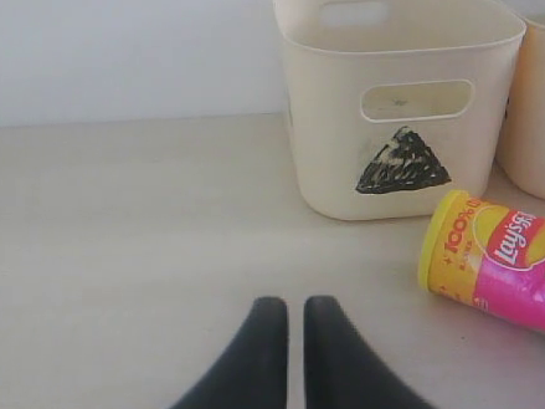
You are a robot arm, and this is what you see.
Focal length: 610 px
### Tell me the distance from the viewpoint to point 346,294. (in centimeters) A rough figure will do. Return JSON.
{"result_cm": 42}

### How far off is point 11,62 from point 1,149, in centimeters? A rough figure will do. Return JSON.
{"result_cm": 9}

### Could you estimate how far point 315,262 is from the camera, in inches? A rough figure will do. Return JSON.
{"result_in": 18}

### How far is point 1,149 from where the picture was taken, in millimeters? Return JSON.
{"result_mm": 640}

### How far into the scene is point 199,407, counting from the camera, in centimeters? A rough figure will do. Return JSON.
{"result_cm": 8}

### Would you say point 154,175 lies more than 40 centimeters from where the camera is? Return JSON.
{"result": true}

